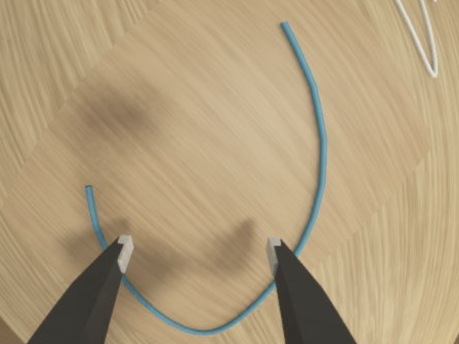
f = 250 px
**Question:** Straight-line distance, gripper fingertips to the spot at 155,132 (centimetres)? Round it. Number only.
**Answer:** 9

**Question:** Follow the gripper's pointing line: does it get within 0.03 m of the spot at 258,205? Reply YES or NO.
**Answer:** NO

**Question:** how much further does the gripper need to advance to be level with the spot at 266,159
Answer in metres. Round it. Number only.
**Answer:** 0.05

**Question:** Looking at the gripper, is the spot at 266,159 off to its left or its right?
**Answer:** right

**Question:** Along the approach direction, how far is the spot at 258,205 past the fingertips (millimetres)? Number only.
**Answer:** 45

